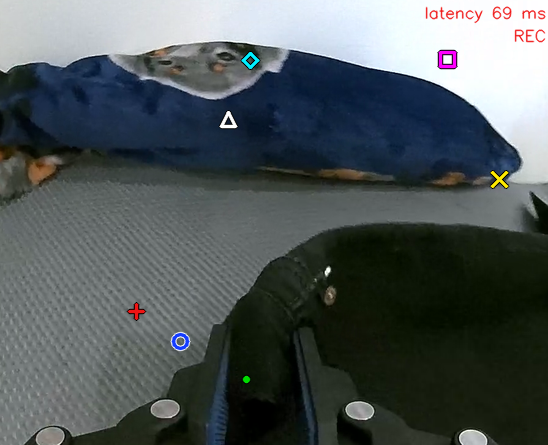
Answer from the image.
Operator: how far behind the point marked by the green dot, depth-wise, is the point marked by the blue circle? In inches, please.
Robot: 4.6
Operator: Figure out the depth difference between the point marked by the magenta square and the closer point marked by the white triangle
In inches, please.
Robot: 6.7
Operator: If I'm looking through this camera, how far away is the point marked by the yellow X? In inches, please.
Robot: 21.7
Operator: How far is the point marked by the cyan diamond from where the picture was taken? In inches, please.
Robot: 11.4
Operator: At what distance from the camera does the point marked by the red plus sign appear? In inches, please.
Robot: 8.5
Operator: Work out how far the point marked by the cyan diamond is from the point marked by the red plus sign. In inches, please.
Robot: 8.4
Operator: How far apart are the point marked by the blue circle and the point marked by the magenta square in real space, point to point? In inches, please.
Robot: 19.2
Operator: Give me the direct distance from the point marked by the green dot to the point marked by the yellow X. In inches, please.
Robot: 24.1
